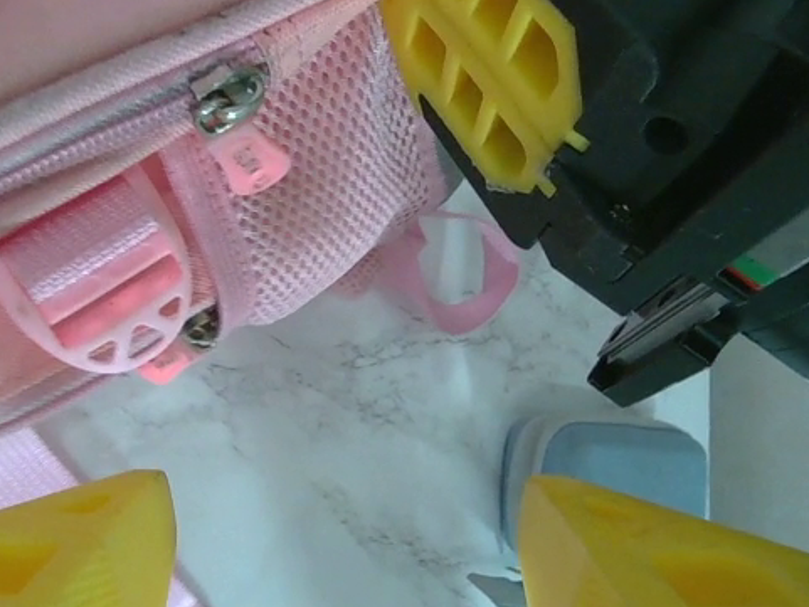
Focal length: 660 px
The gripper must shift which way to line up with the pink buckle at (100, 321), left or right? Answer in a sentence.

In the photo, the pink buckle at (100, 321) is found to the left of the gripper.

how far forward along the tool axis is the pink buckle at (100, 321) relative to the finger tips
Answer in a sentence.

Moving straight along its axis, the tool tip reaches the level of the pink buckle at (100, 321) after 3 cm.

